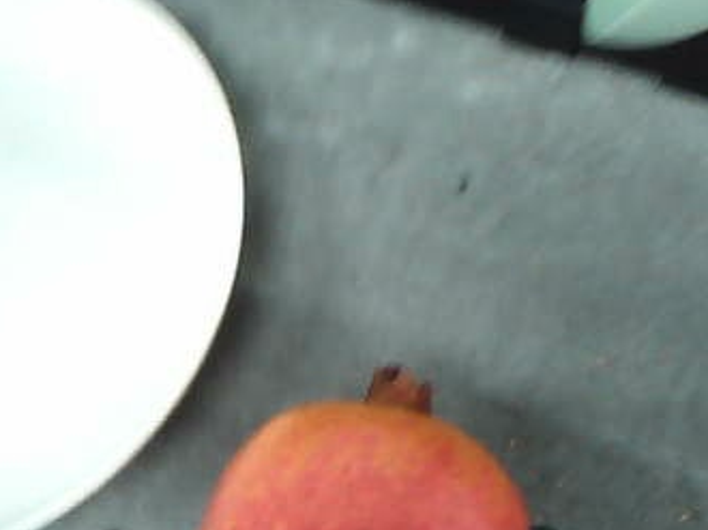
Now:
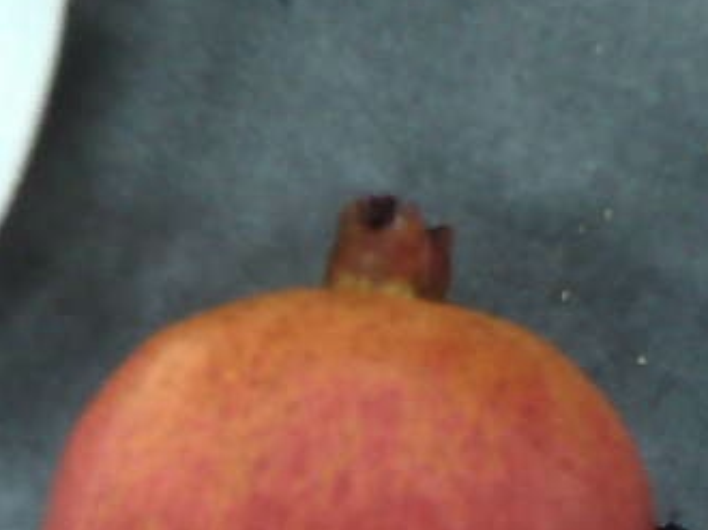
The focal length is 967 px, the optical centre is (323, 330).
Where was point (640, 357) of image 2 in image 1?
[558, 482]
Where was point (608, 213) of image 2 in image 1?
[538, 395]
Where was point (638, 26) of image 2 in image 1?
[553, 294]
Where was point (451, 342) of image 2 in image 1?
[407, 419]
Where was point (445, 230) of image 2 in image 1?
[427, 385]
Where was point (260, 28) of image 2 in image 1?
[341, 292]
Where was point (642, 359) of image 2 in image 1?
[560, 483]
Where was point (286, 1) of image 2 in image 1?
[356, 278]
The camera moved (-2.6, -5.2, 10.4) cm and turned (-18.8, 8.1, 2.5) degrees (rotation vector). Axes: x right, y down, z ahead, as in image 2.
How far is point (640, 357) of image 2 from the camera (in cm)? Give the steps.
Same point in image 1: (558, 482)
Lens distortion: small
Corrected for the turn = (558, 482) rotated by (18.8, -8.1, -2.5) degrees = (416, 154)
Parallax in x = 416 - 640 = -224 px
Pixels from centre = 416 - 323 = 93 px
Depth = (focal length * move right - pixels from centre * move ahead) / parallax = (967 * (-2.6) - 93 * 10.4) / (-224) = (-2514.2 - 967.2) / (-224) = -3481.4 / (-224) = 15.5 cm
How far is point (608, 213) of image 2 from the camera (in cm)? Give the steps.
Same point in image 1: (538, 395)
Lens distortion: small
Corrected for the turn = (538, 395) rotated by (18.8, -8.1, -2.5) degrees = (397, 67)
Parallax in x = 397 - 608 = -211 px
Pixels from centre = 397 - 323 = 74 px
Depth = (focal length * move right - pixels from centre * move ahead) / parallax = (967 * (-2.6) - 74 * 10.4) / (-211) = (-2514.2 - 769.6) / (-211) = -3283.8 / (-211) = 15.6 cm
